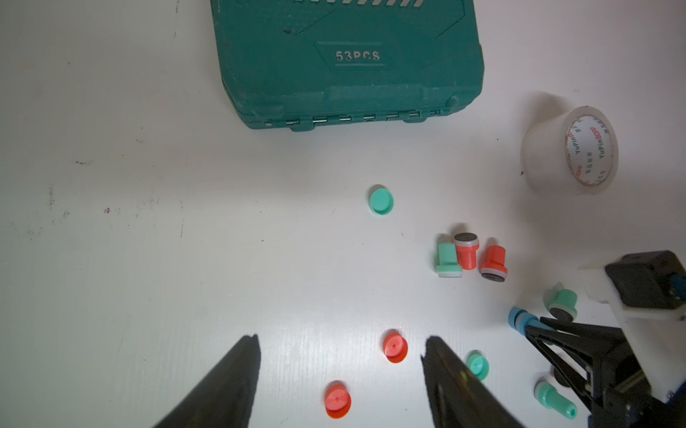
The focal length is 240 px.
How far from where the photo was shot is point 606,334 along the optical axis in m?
0.23

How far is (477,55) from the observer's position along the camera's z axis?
23.4 cm

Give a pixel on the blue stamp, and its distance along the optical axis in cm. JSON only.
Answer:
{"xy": [520, 320], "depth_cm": 28.5}

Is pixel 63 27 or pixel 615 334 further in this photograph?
pixel 615 334

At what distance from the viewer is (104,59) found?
20.6cm

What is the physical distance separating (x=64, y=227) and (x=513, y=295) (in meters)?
0.46

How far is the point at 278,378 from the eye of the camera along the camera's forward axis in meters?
0.23

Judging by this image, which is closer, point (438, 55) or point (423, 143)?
point (438, 55)

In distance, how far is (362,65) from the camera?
0.20 meters

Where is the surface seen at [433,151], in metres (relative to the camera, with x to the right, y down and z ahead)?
(0.107, -0.068, 0.281)

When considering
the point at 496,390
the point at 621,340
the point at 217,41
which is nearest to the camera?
the point at 217,41

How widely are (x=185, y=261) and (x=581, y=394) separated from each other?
396mm

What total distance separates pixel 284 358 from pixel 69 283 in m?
0.19

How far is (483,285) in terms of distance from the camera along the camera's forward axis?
0.29 meters

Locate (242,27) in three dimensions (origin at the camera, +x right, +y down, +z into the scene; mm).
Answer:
(-76, -134, 183)

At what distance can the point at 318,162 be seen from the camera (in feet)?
0.81

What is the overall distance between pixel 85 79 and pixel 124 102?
32 mm

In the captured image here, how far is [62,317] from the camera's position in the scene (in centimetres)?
19.3
